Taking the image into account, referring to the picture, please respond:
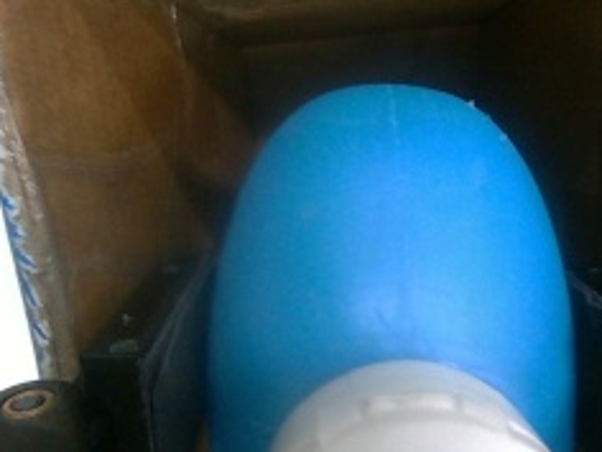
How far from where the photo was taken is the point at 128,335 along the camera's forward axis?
7.1 centimetres

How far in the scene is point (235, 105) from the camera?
19.1 cm

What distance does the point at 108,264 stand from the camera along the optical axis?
0.078m

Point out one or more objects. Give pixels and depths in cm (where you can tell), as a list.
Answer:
- cardboard box (98, 177): 9.1 cm
- blue bottle (391, 264)

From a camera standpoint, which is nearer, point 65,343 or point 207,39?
point 65,343

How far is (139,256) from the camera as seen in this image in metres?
0.088

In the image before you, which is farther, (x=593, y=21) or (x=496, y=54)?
(x=496, y=54)

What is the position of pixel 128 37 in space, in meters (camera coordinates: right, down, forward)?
(-0.032, -0.036, 0.107)

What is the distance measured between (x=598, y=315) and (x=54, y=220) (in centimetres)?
7.7

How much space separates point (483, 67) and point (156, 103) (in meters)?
0.129

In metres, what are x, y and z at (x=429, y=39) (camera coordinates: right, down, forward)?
(0.048, -0.070, 0.209)

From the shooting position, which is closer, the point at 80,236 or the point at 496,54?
the point at 80,236

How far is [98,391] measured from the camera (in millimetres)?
66

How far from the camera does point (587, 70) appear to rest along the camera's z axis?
10.2 cm

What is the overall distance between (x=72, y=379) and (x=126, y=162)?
4.5 centimetres

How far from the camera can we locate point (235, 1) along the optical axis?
0.483 feet

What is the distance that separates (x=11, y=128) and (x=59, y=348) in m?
0.028

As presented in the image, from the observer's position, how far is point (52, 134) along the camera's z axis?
0.079 m
